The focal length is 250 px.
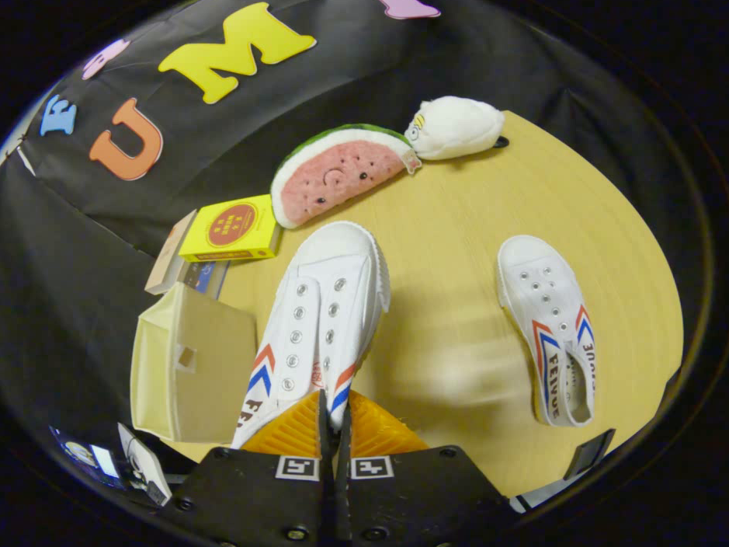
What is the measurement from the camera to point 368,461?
0.206 ft

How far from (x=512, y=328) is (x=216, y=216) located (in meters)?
0.650

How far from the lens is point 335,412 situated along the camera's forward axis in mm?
111

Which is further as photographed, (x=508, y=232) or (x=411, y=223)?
(x=411, y=223)

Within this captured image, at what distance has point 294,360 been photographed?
0.140 m

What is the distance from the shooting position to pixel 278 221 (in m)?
0.478

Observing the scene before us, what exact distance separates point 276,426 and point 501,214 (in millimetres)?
389

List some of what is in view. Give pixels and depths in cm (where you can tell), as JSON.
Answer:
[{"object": "white plush", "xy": [455, 127], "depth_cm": 32.5}, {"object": "yellow carton", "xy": [231, 228], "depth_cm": 49.8}, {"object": "watermelon-slice plush", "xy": [338, 173], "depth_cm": 40.3}, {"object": "beige storage box", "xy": [190, 363], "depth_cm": 24.0}, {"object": "white canvas shoe", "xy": [322, 306]}, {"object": "wooden table", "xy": [458, 251], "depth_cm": 32.9}]

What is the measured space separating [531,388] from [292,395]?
0.236 meters

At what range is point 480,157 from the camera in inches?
16.02

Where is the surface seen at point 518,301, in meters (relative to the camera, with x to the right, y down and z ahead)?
(0.163, 0.031, 0.224)

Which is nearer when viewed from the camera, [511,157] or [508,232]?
[508,232]

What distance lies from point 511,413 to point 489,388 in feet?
0.147

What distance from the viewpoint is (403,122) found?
563 millimetres

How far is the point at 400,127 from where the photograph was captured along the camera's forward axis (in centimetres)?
57.9

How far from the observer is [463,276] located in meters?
0.305

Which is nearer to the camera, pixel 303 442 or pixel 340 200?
pixel 303 442

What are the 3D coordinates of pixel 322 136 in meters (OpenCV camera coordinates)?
(-0.068, -0.284, 0.382)
